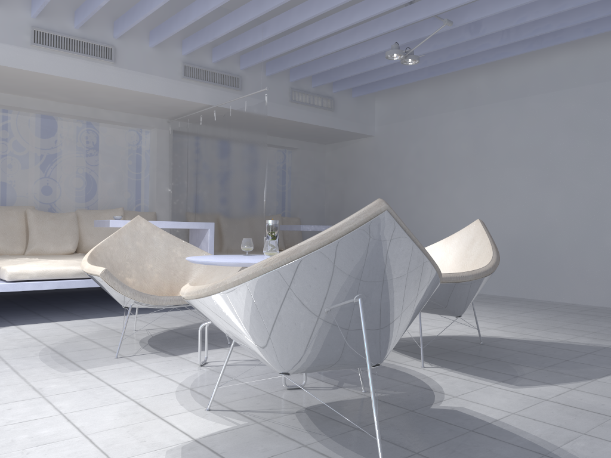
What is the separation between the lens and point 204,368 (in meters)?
2.54

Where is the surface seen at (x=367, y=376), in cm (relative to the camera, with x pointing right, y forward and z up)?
(29, 245, -68)

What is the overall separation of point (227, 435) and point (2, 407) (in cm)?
90

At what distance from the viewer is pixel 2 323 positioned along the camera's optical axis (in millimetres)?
3672

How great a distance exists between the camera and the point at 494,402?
2085 millimetres

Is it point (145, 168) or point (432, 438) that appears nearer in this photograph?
point (432, 438)

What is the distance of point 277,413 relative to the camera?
1926 millimetres

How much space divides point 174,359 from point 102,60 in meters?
3.31

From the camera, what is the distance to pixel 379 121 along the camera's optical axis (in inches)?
283

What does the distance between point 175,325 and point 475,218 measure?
149 inches

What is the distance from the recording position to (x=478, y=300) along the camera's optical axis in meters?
5.37

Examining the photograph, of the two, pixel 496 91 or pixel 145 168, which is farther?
pixel 145 168

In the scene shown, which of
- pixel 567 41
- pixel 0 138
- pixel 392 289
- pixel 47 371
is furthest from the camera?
pixel 0 138

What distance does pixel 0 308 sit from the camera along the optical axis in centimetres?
435

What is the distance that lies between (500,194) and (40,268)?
15.0 ft

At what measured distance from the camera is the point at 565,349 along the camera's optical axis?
3082mm

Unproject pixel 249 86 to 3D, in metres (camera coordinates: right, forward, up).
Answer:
(-0.63, 5.93, 1.60)

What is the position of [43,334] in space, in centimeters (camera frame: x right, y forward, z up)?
(-164, 332, -66)

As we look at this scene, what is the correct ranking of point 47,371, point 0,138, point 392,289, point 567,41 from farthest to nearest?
point 0,138 → point 567,41 → point 47,371 → point 392,289

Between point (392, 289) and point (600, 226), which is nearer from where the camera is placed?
point (392, 289)

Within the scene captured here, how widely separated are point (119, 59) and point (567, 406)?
4624 millimetres

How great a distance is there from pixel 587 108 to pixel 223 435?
4914 mm

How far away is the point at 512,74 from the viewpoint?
574 cm
